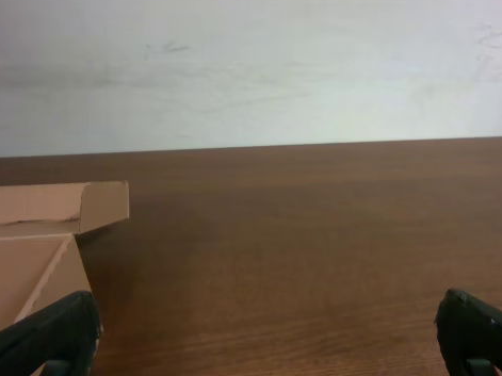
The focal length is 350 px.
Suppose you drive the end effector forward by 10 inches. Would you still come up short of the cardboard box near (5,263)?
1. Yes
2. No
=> 2
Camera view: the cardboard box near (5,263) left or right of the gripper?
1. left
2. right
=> 1
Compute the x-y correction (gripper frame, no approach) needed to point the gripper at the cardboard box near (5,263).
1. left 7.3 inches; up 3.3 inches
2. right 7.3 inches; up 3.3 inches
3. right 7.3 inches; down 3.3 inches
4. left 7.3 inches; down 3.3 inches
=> 4
